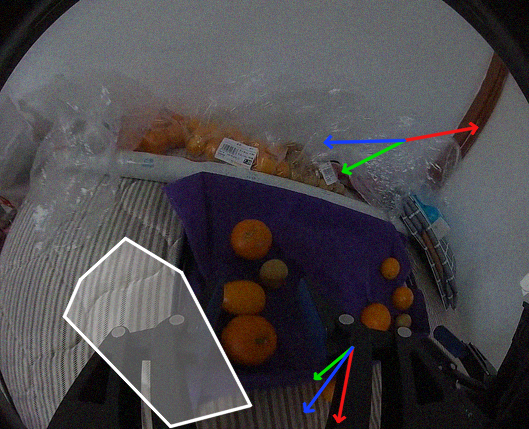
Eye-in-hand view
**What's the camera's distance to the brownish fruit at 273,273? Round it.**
18 cm.

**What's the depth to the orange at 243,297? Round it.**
15 cm.

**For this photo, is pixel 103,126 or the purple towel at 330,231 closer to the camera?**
Pixel 103,126.

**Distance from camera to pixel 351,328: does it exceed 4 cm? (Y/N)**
Y.

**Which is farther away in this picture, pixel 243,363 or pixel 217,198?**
Pixel 217,198.

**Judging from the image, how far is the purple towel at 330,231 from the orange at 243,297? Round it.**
17 cm.

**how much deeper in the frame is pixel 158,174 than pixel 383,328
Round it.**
4 cm.

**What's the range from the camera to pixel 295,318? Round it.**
18 cm.

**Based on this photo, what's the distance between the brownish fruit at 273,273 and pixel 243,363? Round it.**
9 cm.

